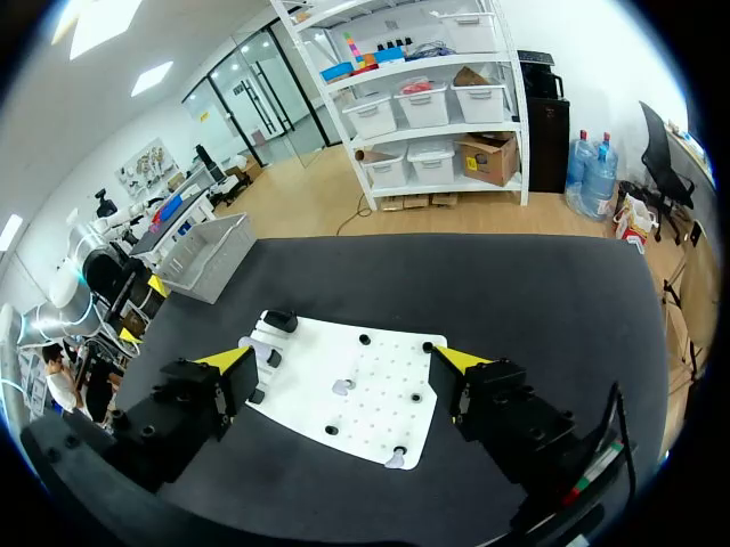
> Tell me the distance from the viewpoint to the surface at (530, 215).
It's 120.2 centimeters away.
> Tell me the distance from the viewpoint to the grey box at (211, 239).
It's 70.1 centimeters away.
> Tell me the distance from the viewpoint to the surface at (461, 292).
It's 29.3 centimeters away.
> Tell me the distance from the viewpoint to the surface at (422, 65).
It's 87.9 centimeters away.
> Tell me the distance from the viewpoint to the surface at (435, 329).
It's 27.4 centimeters away.
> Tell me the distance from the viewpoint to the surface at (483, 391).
It's 6.0 centimeters away.
